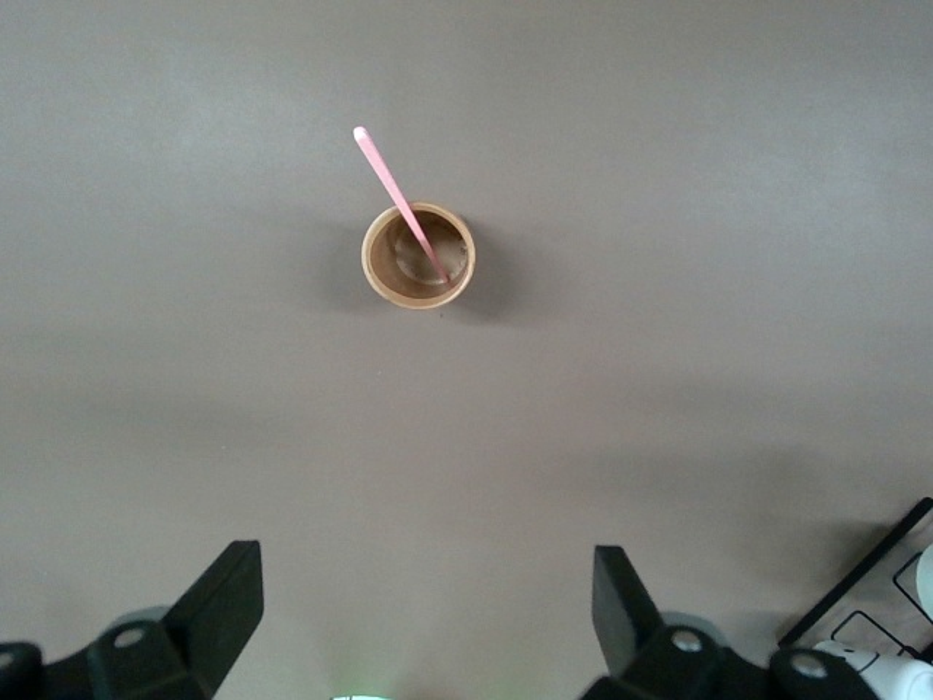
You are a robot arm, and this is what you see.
Q1. Sideways move to line up with the cup, please. [millimetres] No need to be exact.
A1. left: 53 mm

Q2. Determine if the end effector, advanced 600 mm along its pointing direction, would still be short of the cup. Answer yes or no.
A2. no

